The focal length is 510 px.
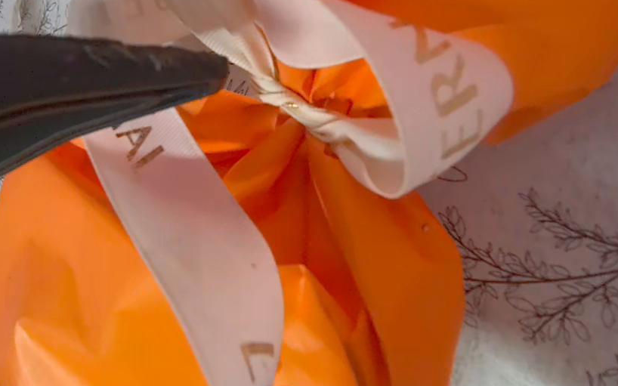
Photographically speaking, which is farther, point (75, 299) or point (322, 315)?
point (75, 299)

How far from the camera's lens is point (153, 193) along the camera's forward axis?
0.368ft

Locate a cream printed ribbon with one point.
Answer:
(202, 241)

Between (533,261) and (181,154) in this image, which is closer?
(181,154)

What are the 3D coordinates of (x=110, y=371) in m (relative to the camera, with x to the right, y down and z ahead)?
(-0.053, 0.044, 0.137)

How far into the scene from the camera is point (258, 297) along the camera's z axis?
10.2 cm

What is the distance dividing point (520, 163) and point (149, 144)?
9.9cm

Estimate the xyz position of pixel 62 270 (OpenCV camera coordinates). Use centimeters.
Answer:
(-7.1, 2.0, 14.3)

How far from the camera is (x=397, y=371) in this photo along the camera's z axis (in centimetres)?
10.2

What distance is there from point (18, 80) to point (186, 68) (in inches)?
1.04

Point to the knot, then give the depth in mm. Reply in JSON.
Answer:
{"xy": [296, 100], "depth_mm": 120}

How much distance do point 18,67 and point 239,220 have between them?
5.8 cm

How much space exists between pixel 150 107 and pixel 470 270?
105 millimetres

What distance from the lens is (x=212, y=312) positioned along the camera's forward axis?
96mm

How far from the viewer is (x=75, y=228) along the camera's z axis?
0.140 meters

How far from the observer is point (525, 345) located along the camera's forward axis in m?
0.150

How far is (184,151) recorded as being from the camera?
12.1cm

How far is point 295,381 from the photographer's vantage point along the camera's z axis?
0.352ft

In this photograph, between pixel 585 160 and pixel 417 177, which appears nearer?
pixel 417 177
